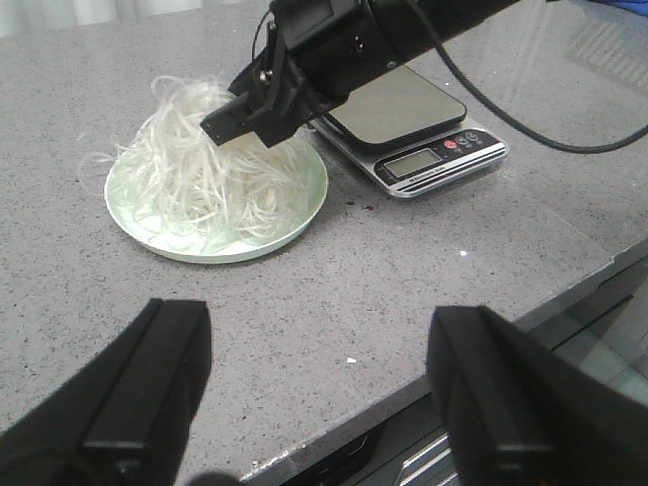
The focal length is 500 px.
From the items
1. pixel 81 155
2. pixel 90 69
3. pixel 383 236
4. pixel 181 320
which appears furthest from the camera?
pixel 90 69

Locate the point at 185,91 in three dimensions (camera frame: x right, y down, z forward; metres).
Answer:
(-0.106, -0.098, 0.379)

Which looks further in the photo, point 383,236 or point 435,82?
point 435,82

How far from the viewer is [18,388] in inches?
11.76

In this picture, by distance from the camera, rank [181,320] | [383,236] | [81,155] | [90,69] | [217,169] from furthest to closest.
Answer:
[90,69]
[81,155]
[383,236]
[217,169]
[181,320]

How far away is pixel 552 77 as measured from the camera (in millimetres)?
642

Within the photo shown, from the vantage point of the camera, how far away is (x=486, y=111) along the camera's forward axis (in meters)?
0.571

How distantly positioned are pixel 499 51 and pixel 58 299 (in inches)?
24.46

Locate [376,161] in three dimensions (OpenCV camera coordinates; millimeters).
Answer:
(47, -54, 450)

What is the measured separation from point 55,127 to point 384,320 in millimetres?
380

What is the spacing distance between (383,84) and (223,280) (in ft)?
0.929

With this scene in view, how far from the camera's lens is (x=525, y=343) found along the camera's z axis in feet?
0.298

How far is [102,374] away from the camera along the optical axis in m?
0.084

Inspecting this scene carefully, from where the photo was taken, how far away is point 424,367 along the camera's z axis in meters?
0.327

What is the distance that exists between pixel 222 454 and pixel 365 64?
23.9 centimetres

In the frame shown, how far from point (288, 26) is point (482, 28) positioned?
548mm

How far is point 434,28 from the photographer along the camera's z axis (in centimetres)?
28.6

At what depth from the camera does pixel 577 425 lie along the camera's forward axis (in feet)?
0.234

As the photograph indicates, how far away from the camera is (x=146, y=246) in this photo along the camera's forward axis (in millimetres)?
365

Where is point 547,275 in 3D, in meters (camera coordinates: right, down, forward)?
(0.173, 0.043, 0.390)

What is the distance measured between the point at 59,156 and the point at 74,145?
0.064 feet

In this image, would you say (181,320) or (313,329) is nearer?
(181,320)

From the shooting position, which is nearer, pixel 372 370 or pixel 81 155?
pixel 372 370
